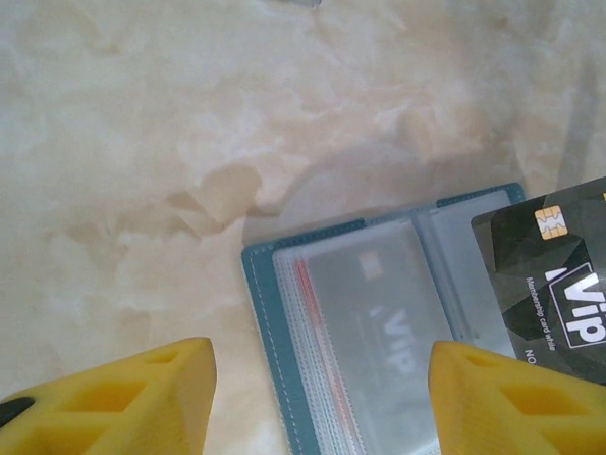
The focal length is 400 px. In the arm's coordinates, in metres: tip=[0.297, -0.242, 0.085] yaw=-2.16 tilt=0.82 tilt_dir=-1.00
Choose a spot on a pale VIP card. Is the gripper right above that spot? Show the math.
Pale VIP card: pixel (392, 317)
Spot straight below the gripper: (250, 346)
Gap right in the image ≈ 0.057 m
Gap up in the image ≈ 0.012 m
Image right, in the arm's axes = (cos(yaw), sin(yaw)) = (cos(-2.16), sin(-2.16)) = (-0.556, -0.831)
Image up, in the arm's axes = (-sin(yaw), cos(yaw)) = (0.831, -0.556)
Move = gap right × image right + gap up × image up = 0.057 × (-0.556, -0.831) + 0.012 × (0.831, -0.556) = (-0.022, -0.054) m
Target = tip + move = (0.297, -0.242) + (-0.022, -0.054) = (0.275, -0.296) m
Distance to move = √((-0.022)² + (-0.054)²) = 0.058 m
Lined up (within 0.02 m)? 0.058 ≥ 0.02, so no
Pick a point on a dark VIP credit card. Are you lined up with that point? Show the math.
Dark VIP credit card: pixel (570, 271)
Spot straight below the gripper: (250, 346)
Gap right in the image ≈ 0.099 m
Gap up in the image ≈ 0.026 m
Image right, in the arm's axes = (cos(yaw), sin(yaw)) = (cos(-2.16), sin(-2.16)) = (-0.556, -0.831)
Image up, in the arm's axes = (-sin(yaw), cos(yaw)) = (0.831, -0.556)
Move = gap right × image right + gap up × image up = 0.099 × (-0.556, -0.831) + 0.026 × (0.831, -0.556) = (-0.033, -0.097) m
Target = tip + move = (0.297, -0.242) + (-0.033, -0.097) = (0.264, -0.339) m
Distance to move = √((-0.033)² + (-0.097)²) = 0.102 m
Lined up (within 0.02 m)? 0.102 ≥ 0.02, so no
